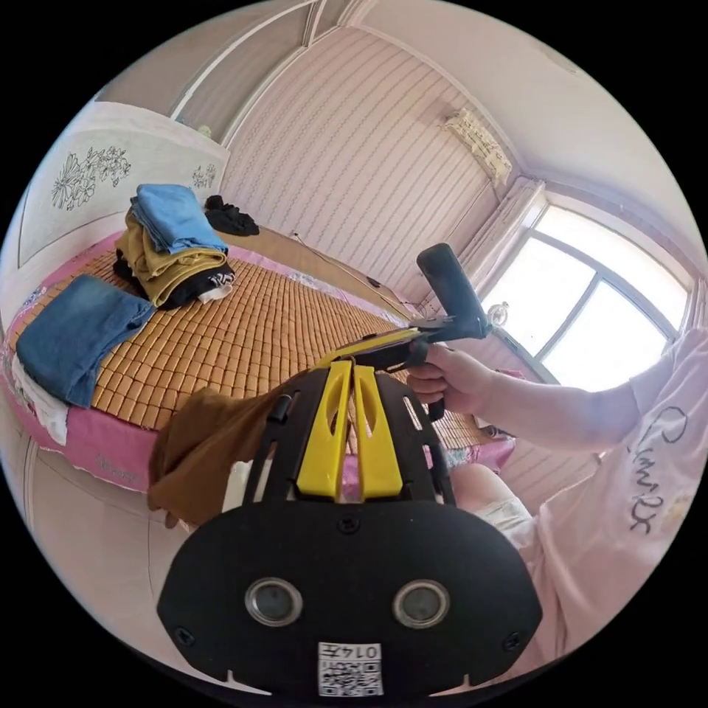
### So how far away from us is the point at 212,214 in this picture? Answer in m. Just the number.
1.13

### what is distance between the point at 507,212 and the point at 400,201
Answer in m. Just the number.
1.65

### What depth does the camera see the point at 297,299 at? Answer in m. Just the number.
0.96

### Can you measure the point at 297,299 to the point at 490,290? Answer in m. Just the number.
2.69

### What's farther from the viewpoint: the point at 388,224 or the point at 490,290?
point at 490,290

